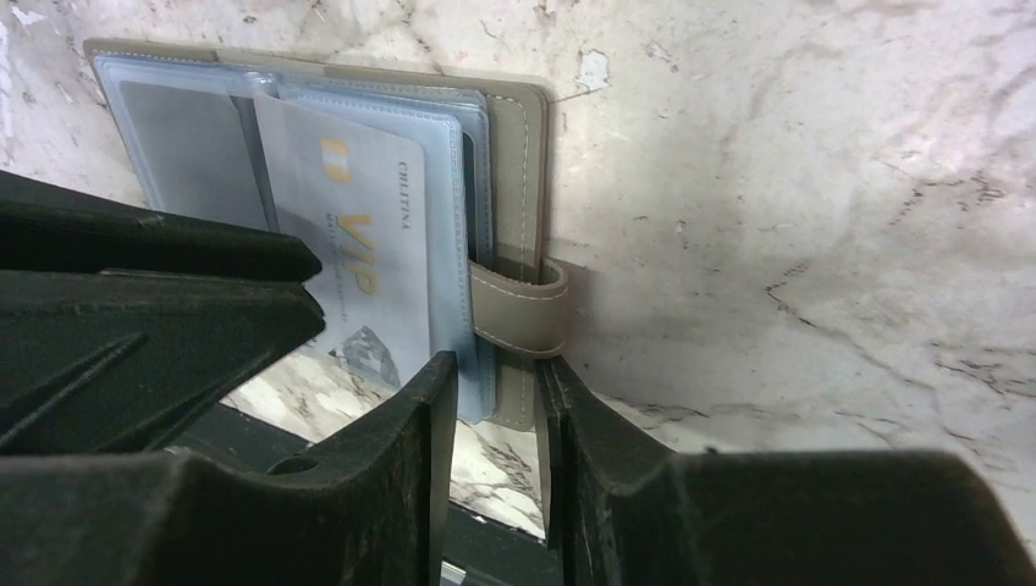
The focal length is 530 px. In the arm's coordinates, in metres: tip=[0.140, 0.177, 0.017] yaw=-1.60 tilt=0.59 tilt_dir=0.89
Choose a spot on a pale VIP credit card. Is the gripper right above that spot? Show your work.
Pale VIP credit card: at (347, 170)
Where the gripper would land: (498, 360)
Offset right in the image ≈ -0.039 m
Offset up in the image ≈ 0.051 m
Image right, in the arm's axes = (cos(yaw), sin(yaw)) = (cos(-1.60), sin(-1.60)) = (-0.029, -1.000)
Image up, in the arm's axes = (-sin(yaw), cos(yaw)) = (1.000, -0.029)
Move = offset right × image right + offset up × image up = -0.039 × (-0.029, -1.000) + 0.051 × (1.000, -0.029) = (0.052, 0.038) m
Goal = tip + move = (0.140, 0.177) + (0.052, 0.038) = (0.192, 0.215) m
Distance to move = √(0.052² + 0.038²) = 0.064 m
Lined up (within 0.02 m)? 0.064 ≥ 0.02, so no
